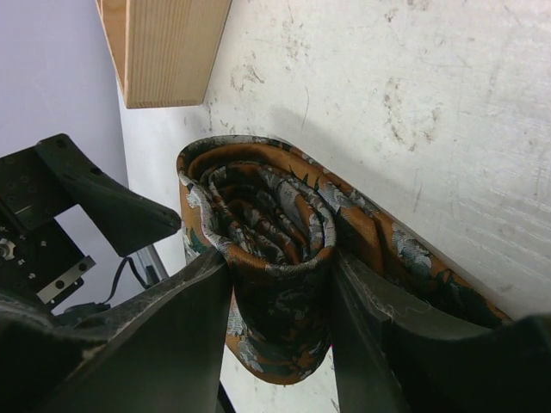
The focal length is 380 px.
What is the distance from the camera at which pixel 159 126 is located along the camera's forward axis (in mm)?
407

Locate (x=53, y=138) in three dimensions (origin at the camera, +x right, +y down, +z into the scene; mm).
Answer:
(-158, -49, 269)

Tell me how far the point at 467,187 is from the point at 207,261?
8.0 centimetres

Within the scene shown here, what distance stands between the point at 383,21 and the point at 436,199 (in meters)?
0.06

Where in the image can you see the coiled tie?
(268, 198)

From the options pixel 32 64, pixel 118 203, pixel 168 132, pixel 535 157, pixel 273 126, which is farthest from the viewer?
pixel 32 64

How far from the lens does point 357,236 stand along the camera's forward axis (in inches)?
5.10

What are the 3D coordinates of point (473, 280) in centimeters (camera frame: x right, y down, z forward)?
(5.7, 2.2, 10.6)

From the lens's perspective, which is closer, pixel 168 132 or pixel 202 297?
pixel 202 297

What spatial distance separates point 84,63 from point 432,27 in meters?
0.64

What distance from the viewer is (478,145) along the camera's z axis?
9.8 cm

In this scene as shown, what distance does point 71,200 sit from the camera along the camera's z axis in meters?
0.28

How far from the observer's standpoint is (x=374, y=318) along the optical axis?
0.242 feet

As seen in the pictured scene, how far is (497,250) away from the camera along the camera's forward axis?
0.321 feet

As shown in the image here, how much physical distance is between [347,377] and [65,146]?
0.853 ft

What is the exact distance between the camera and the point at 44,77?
0.59 m

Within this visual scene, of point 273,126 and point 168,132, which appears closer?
point 273,126

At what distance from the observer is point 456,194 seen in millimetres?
106
